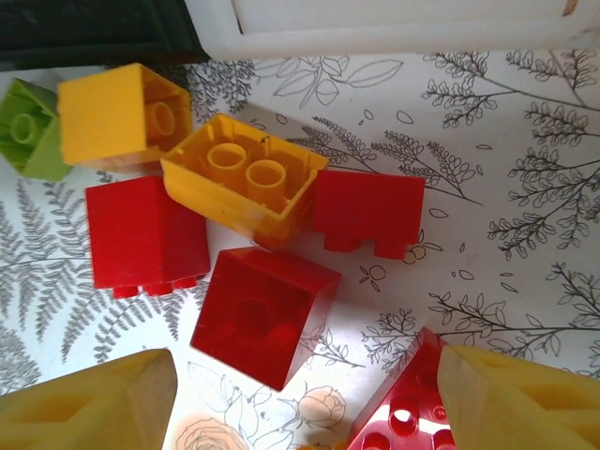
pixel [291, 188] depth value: 13.3 cm
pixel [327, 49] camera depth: 11.4 cm
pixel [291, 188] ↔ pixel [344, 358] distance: 6.8 cm
